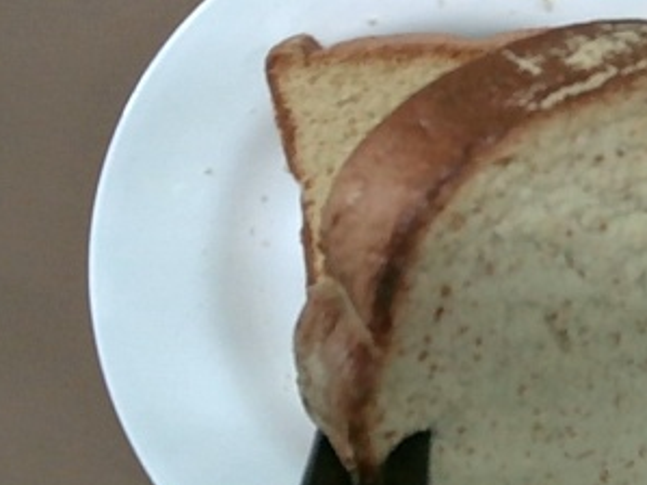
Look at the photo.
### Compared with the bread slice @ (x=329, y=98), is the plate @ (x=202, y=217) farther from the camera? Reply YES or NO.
YES

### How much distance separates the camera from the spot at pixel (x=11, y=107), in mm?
291 mm

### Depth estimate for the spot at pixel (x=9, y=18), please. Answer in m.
0.285 m

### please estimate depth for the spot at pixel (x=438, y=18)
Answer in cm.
22.1 cm

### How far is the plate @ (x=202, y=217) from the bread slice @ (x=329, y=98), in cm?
6.4 cm

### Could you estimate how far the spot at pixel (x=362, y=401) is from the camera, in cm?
14.0 cm

